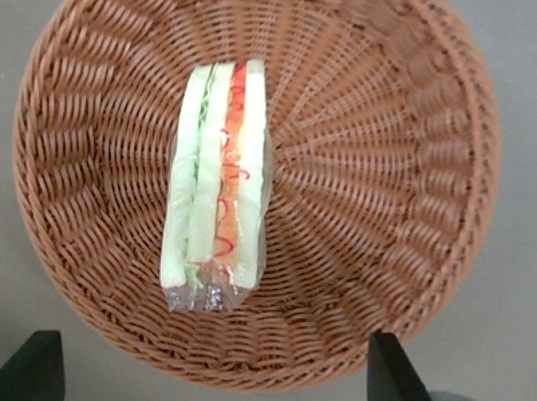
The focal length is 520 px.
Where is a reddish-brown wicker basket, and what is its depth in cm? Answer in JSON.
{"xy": [383, 126], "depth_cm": 34.5}
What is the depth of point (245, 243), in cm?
25.7
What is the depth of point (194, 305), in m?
0.25
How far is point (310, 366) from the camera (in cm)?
32.9
